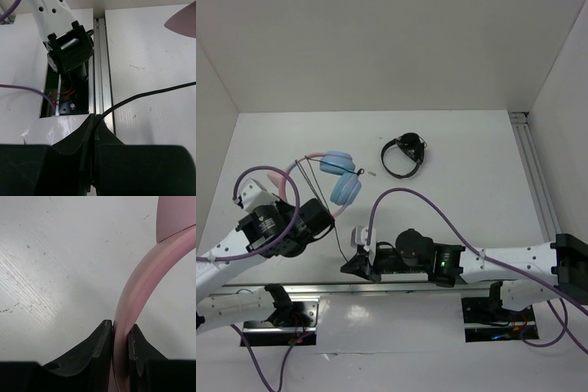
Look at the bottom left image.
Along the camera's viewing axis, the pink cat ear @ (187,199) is 111mm out.
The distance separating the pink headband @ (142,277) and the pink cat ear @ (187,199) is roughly 47mm.
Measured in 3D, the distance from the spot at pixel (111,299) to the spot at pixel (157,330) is 107mm.
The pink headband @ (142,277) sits 113mm from the camera.
